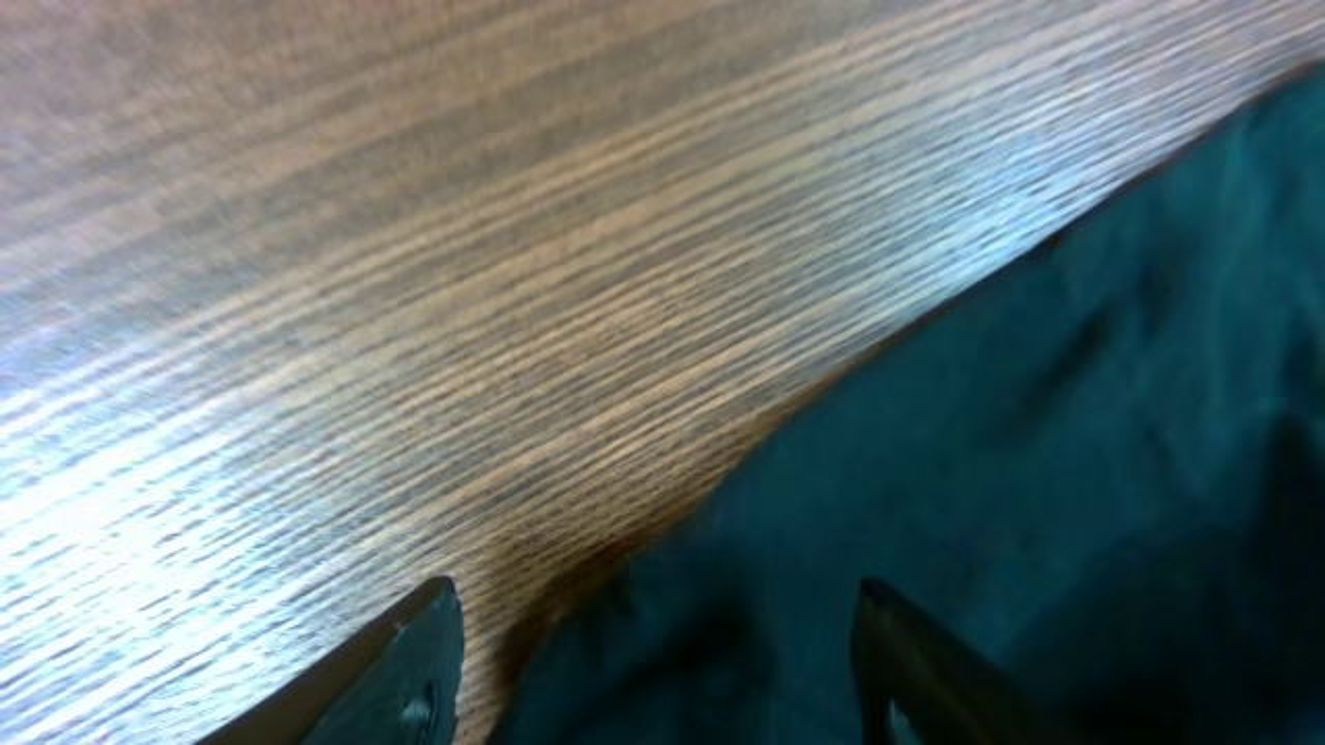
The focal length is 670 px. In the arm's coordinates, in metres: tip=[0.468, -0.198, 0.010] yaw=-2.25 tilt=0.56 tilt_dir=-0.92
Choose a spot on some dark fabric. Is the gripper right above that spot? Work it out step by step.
Dark fabric: at (1056, 468)
Spot straight below the gripper: (642, 582)
Gap right in the image ≈ 0.080 m
Gap up in the image ≈ 0.018 m
Image right, in the arm's axes = (cos(yaw), sin(yaw)) = (cos(-2.25), sin(-2.25)) = (-0.628, -0.778)
Image up, in the arm's axes = (-sin(yaw), cos(yaw)) = (0.778, -0.628)
Move = gap right × image right + gap up × image up = 0.080 × (-0.628, -0.778) + 0.018 × (0.778, -0.628) = (-0.036, -0.074) m
New position = tip + move = (0.468, -0.198) + (-0.036, -0.074) = (0.432, -0.272) m
Length of the move = √((-0.036)² + (-0.074)²) = 0.082 m
Lined up (within 0.02 m)? 0.082 ≥ 0.02, so no
